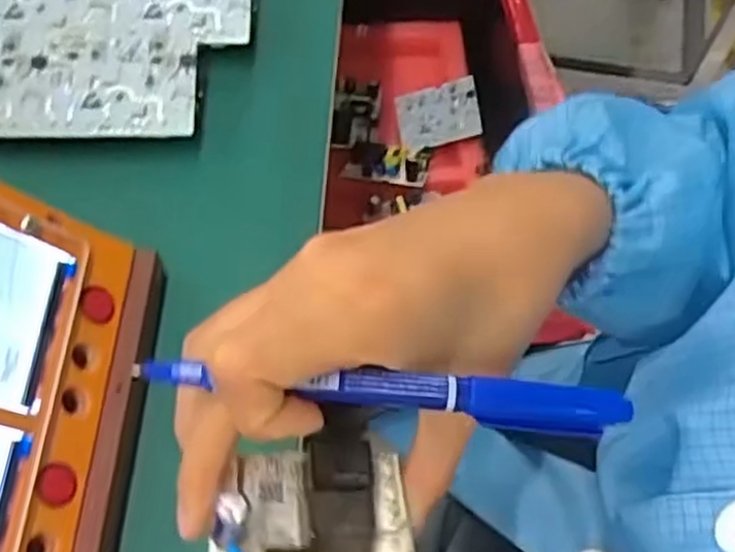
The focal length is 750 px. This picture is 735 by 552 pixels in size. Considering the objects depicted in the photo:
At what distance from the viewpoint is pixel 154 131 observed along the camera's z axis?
396 millimetres

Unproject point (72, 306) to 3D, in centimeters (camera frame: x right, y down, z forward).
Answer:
(-12.8, 1.4, 32.0)

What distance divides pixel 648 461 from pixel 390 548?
0.121 metres

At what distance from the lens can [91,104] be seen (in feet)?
1.308

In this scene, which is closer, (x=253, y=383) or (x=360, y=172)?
(x=253, y=383)

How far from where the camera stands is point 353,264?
20.7 cm

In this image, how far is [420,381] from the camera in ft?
0.678

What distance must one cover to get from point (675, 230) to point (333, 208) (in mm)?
455

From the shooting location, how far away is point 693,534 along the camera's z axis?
0.805 ft

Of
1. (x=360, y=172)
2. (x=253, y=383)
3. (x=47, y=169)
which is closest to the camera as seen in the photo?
(x=253, y=383)

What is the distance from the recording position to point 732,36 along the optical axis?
1274 millimetres

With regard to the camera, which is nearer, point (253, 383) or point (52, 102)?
point (253, 383)

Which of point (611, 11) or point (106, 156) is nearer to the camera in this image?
point (106, 156)

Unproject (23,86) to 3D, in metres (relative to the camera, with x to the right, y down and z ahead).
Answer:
(-0.185, -0.101, 0.399)

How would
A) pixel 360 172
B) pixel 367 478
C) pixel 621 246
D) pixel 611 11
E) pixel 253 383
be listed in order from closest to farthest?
pixel 253 383, pixel 367 478, pixel 621 246, pixel 360 172, pixel 611 11

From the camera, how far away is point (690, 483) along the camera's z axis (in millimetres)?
253

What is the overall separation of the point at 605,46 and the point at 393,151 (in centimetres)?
98.4

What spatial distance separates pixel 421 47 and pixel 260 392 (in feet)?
2.281

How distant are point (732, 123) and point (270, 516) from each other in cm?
26.0

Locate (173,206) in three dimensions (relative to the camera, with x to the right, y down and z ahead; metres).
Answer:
(-0.104, -0.037, 0.398)

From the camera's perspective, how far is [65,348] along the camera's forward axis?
1.029 ft

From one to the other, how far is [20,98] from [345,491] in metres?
0.297

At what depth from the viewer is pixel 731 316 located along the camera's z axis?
270 mm
